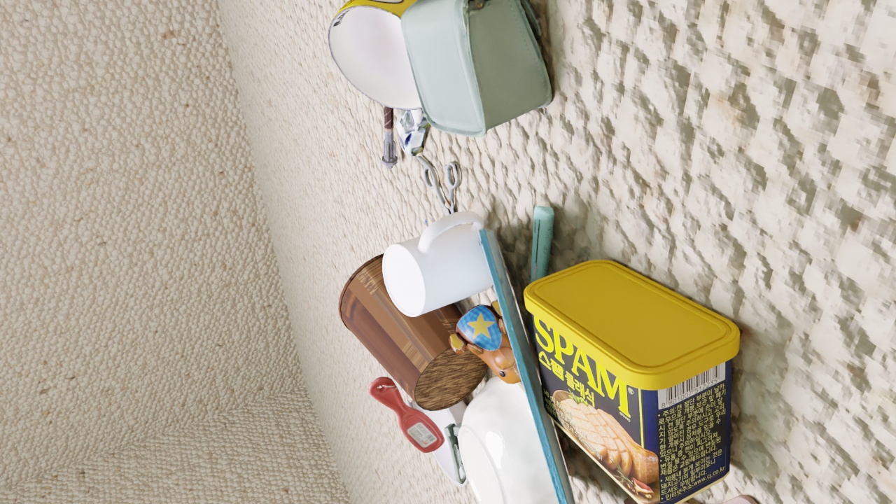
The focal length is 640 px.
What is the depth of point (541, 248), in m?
0.553
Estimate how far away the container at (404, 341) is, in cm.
77.8
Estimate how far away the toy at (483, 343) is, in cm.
67.1
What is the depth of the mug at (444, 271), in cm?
63.5
